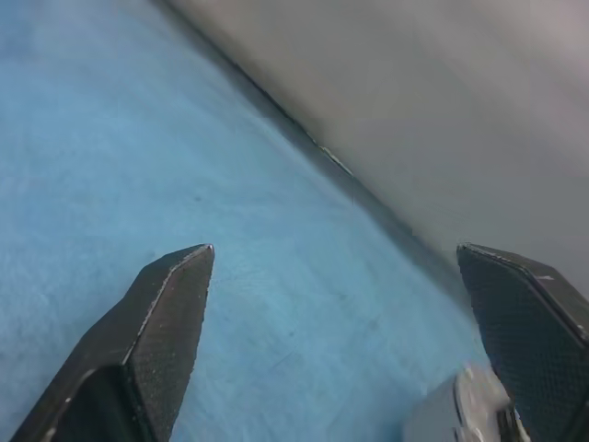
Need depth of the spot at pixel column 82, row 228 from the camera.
0.148 m

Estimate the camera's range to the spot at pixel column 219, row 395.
0.126 m

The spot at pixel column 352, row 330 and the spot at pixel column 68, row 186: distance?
0.175 m

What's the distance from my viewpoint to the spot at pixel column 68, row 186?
0.163 m

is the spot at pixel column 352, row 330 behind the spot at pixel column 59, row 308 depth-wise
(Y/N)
Y

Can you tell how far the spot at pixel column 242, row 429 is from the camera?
0.121 m

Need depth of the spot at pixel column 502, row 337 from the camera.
0.081 m

